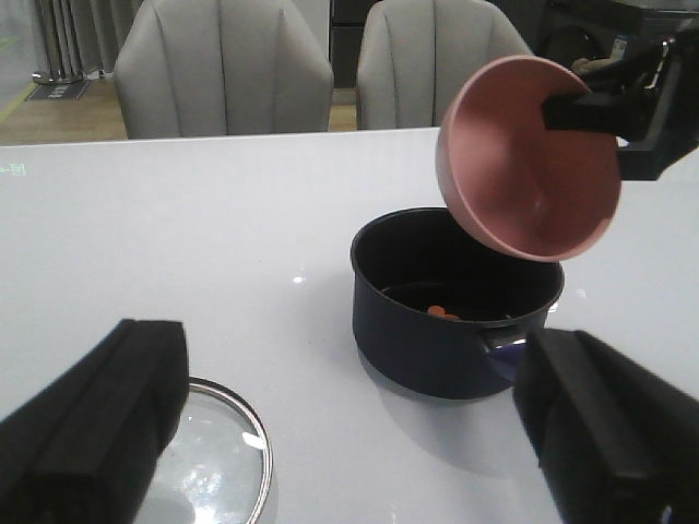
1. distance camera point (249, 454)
37.4 centimetres
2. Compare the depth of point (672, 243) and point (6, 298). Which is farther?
Point (672, 243)
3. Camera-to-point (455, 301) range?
52.4 centimetres
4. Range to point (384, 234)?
49.8 centimetres
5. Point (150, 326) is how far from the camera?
9.5 centimetres
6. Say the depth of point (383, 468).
36.9 centimetres
